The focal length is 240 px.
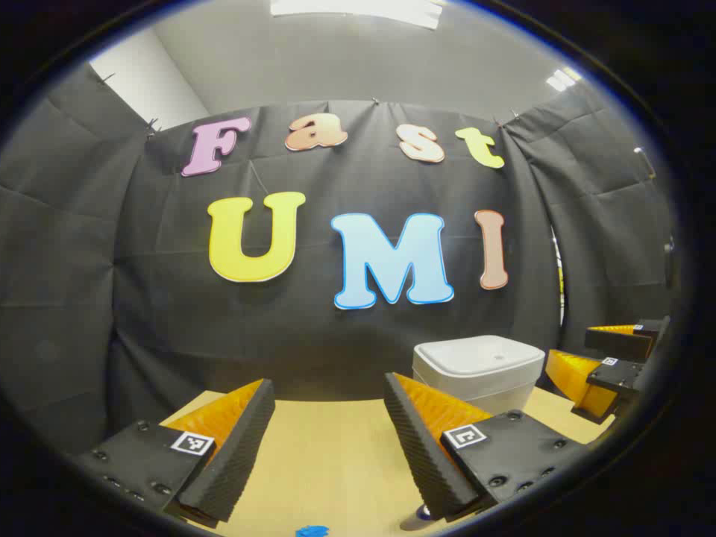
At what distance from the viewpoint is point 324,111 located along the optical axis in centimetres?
86.4

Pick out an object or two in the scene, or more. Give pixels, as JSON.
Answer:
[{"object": "light wooden table", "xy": [323, 462]}]

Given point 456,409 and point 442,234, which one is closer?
point 456,409

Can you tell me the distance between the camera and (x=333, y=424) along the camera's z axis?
0.56 meters

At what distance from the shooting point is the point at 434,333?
2.650 feet

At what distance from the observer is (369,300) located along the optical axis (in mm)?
765

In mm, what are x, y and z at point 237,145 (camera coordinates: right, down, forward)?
(-476, -598, 779)

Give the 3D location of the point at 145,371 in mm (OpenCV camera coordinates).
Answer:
(-857, 491, 600)

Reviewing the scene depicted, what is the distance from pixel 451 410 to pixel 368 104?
1.27 meters

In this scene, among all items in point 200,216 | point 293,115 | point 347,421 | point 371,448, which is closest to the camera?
point 371,448

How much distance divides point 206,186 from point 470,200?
1072 mm

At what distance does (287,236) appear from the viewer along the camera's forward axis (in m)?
0.76

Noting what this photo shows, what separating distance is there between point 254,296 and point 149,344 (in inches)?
20.97

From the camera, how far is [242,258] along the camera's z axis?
72.6 cm

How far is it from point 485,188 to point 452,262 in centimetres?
46.4

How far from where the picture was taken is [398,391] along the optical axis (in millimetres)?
116

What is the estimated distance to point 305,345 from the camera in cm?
73.5

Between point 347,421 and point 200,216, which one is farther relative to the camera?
point 200,216
